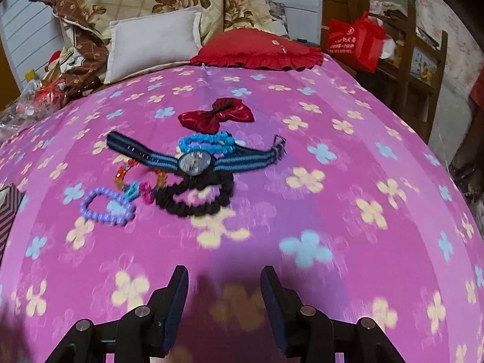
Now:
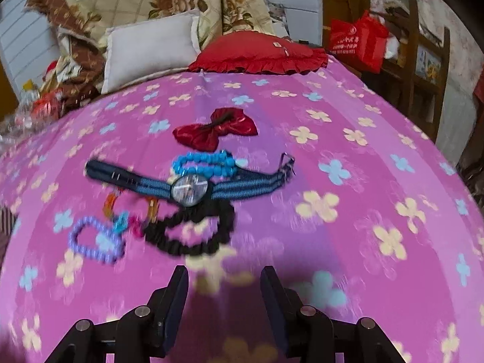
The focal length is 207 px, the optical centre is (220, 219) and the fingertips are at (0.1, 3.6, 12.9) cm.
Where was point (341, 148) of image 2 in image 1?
[328, 135]
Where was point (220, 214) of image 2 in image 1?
[221, 182]
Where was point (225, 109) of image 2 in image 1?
[225, 99]
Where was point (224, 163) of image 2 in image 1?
[225, 142]
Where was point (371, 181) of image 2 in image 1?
[355, 163]
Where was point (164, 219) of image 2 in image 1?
[172, 185]
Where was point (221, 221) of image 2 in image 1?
[222, 187]
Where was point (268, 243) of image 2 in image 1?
[262, 207]
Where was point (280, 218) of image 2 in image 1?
[273, 188]
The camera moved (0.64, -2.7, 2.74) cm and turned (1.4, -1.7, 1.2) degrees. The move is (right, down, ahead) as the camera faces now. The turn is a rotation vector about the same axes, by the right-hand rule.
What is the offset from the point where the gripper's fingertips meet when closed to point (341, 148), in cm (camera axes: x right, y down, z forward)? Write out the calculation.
Same point in image 1: (328, 135)
Lens distortion: too large to triangulate
Estimated depth: about 21.8 cm
Right of the camera: about 15.2 cm
Down from the camera: about -9.0 cm
From the fingertips = (right, down, depth) - fingertips = (15.2, -9.0, 21.8) - (0.1, 3.6, 12.9) = (15.1, -12.6, 8.9) cm
Is that point where the fingertips would close? no
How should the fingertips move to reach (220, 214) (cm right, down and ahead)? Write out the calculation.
Same point in image 1: (221, 182)
Lens distortion: small
Without the rotation = (221, 182) rotated by (-1.4, 1.7, -1.2) degrees = (226, 187)
Disparity in y = 187 - 214 = -27 px
Pixels from centre = 187 - 219 = -32 px
Depth = (focal length * move down - pixels from centre * move ahead) / disparity = (207 * (-2.7) - (-32) * 2.74) / (-27) = (-558.9 - (-87.68)) / (-27) = -471.22 / (-27) = 17.5 cm
Right of the camera = (x - centre x) * depth / focal length = (220 - 220) * 17.5 / 207 = 0.0 cm
Down from the camera = (y - centre y) * depth / focal length = (214 - 219) * 17.5 / 207 = -0.4 cm
From the fingertips = (right, down, depth) - fingertips = (0.0, -0.4, 17.5) - (0.1, 3.6, 12.9) = (-0.1, -4.0, 4.6) cm
Is that point where the fingertips would close? no
